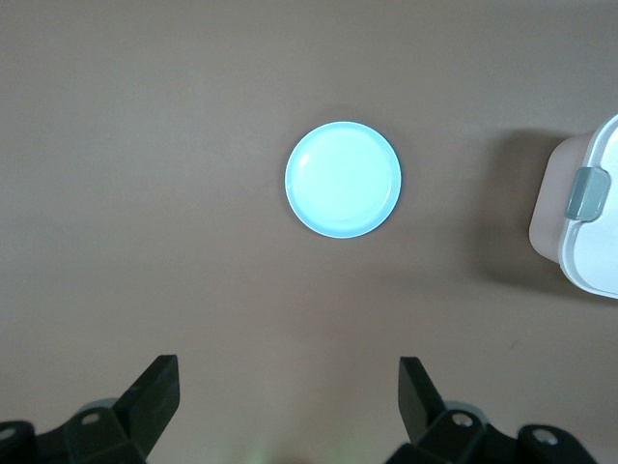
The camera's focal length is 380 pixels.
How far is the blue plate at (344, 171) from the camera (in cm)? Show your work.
Actual span ~ 18.6 cm
Opposite edges: (342, 122), (342, 238)
Apparent span = 238 - 122 = 116 px
Depth = focal length * actual span / apparent span = 380 * 18.6 / 116 = 60.9 cm
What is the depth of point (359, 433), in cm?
69.0
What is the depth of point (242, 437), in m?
0.704
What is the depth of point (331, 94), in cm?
60.1
